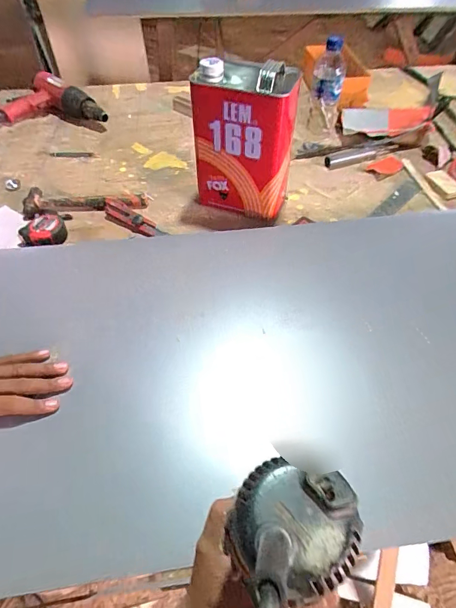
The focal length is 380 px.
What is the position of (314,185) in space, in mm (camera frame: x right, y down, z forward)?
(190, -260, 843)

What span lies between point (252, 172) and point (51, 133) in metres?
0.63

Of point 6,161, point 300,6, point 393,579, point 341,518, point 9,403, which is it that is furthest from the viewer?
point 300,6

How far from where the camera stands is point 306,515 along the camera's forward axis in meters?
0.22

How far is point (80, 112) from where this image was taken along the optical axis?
3.297ft

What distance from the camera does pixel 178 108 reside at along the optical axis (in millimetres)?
1075

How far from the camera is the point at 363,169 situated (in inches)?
34.61

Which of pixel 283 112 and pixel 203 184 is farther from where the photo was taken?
pixel 203 184

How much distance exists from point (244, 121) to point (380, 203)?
0.35 meters

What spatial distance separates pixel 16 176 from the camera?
89.3 cm

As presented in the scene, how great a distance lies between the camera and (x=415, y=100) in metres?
1.18

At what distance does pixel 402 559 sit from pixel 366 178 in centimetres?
106.5

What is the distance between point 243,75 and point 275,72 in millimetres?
63

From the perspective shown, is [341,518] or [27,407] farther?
[27,407]

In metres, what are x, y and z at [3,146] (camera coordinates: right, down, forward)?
(-0.576, -0.403, 0.982)

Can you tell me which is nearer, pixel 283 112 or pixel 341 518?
pixel 341 518

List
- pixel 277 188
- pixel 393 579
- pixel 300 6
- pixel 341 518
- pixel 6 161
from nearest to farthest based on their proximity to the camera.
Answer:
pixel 341 518
pixel 277 188
pixel 6 161
pixel 393 579
pixel 300 6

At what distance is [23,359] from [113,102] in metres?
0.94

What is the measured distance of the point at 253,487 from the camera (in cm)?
22.9

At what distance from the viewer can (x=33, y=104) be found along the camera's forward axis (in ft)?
3.46

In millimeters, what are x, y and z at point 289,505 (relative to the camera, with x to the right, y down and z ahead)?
(35, 115, 220)

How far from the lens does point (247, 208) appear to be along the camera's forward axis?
767 mm

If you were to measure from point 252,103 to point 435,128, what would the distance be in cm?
57.1
